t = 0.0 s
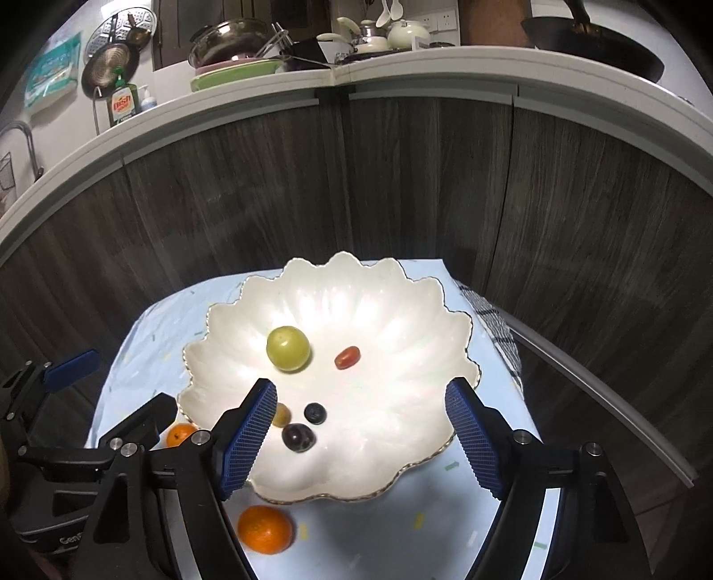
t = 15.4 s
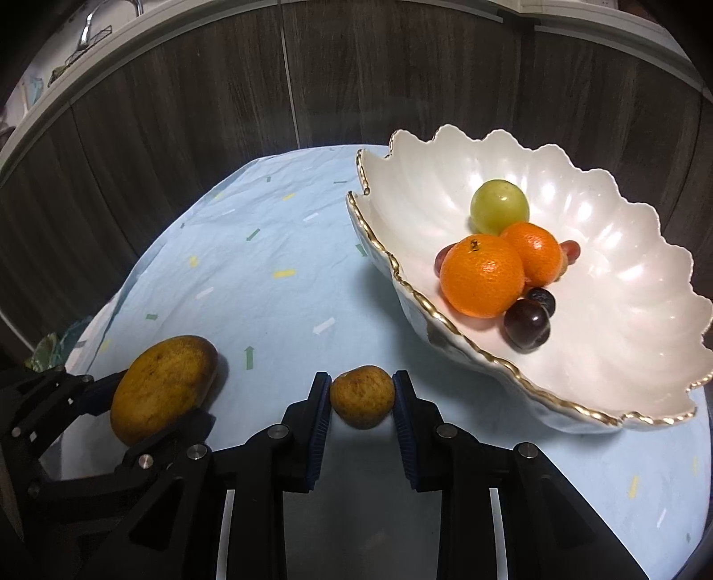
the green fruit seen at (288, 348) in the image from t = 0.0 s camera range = 27cm.
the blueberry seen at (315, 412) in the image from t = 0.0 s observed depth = 24cm.
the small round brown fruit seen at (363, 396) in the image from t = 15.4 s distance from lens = 10cm.
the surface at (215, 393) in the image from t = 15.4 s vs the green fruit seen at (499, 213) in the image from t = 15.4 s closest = The surface at (215, 393) in the image from t = 15.4 s.
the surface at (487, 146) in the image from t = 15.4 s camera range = 22cm.
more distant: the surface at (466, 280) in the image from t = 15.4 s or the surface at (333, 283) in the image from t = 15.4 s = The surface at (333, 283) in the image from t = 15.4 s.
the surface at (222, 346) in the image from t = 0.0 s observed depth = 28cm.
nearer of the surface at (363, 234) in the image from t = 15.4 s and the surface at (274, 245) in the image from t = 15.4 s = The surface at (363, 234) in the image from t = 15.4 s.
